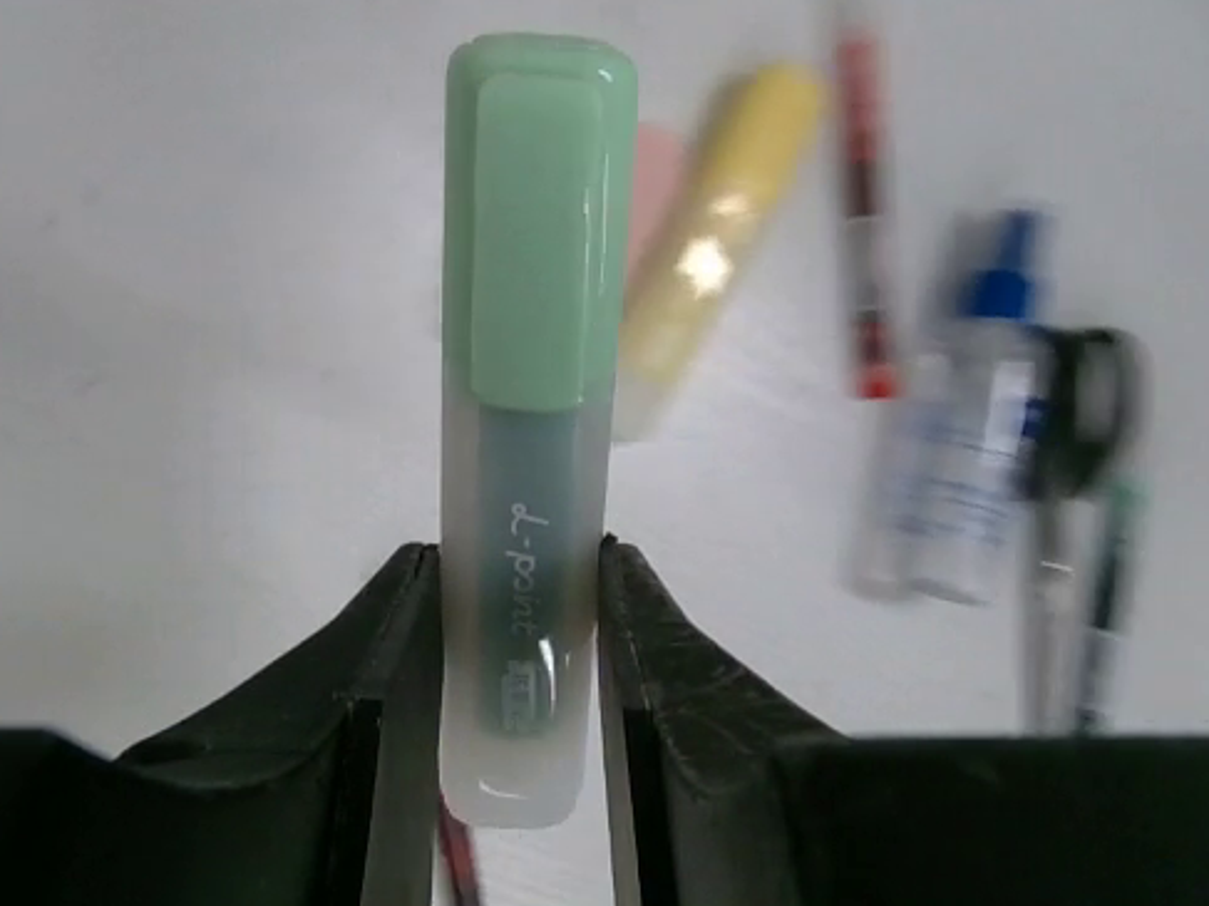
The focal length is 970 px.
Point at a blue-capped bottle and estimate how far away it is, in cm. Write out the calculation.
Pixel: (969, 490)
Endpoints: (945, 596), (1024, 212)
Span in the image = √((1024 − 945)² + (596 − 212)²) = 392 px
True span ≈ 12.7 cm
Distance = focal length × true span ÷ span in the image = 970 × 12.7 ÷ 392 = 31.4 cm
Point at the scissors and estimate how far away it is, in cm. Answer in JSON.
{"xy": [1086, 415], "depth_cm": 34.8}
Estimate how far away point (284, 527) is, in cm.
25.3
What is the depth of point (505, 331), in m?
0.121
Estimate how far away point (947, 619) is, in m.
0.336
